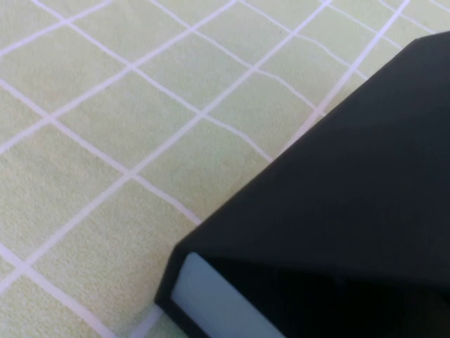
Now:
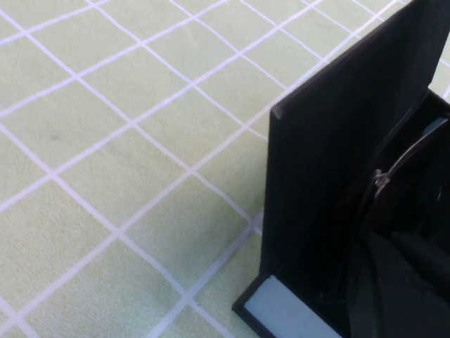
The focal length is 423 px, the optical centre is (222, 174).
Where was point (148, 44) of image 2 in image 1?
[74, 22]
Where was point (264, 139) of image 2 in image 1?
[226, 127]
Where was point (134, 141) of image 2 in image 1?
[52, 140]
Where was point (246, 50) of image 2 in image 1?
[199, 25]
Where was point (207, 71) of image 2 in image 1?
[151, 51]
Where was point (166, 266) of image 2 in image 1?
[92, 309]
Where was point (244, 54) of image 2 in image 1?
[197, 30]
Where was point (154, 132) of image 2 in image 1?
[80, 128]
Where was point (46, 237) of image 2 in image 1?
out of view
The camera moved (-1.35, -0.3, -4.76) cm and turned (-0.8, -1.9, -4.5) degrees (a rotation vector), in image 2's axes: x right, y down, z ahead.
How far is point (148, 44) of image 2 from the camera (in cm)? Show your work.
In image 1: (74, 22)
Lens distortion: small
With the camera's turn undone = (74, 22) rotated by (0.8, 1.9, 4.5) degrees = (101, 6)
Parallax in x = 101 - 148 = -47 px
Pixels from centre = 101 - 222 = -121 px
Depth = (focal length * move right - pixels from centre * move ahead) / parallax = (423 * (-1.35) - (-121) * (-4.76)) / (-47) = (-571.05 - 575.96) / (-47) = -1147.01 / (-47) = 24.4 cm
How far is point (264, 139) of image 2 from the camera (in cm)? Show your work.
In image 1: (226, 127)
Lens distortion: small
With the camera's turn undone = (226, 127) rotated by (0.8, 1.9, 4.5) degrees = (244, 122)
Parallax in x = 244 - 264 = -20 px
Pixels from centre = 244 - 222 = 22 px
Depth = (focal length * move right - pixels from centre * move ahead) / parallax = (423 * (-1.35) - 22 * (-4.76)) / (-20) = (-571.05 - (-104.72)) / (-20) = -466.33 / (-20) = 23.3 cm
